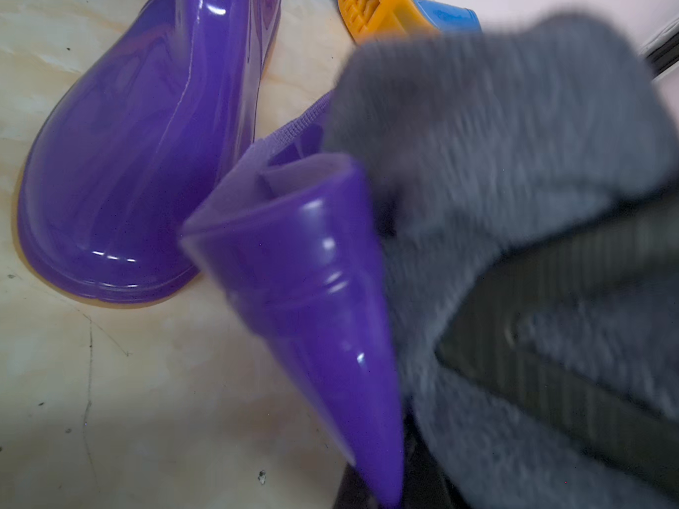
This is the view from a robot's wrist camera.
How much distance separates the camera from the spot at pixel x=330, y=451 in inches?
7.1
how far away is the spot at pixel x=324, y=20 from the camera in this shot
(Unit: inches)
12.9
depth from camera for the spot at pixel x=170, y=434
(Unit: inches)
6.1
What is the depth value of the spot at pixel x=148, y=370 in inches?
6.3
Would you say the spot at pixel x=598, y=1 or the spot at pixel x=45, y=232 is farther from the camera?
spot at pixel x=598, y=1
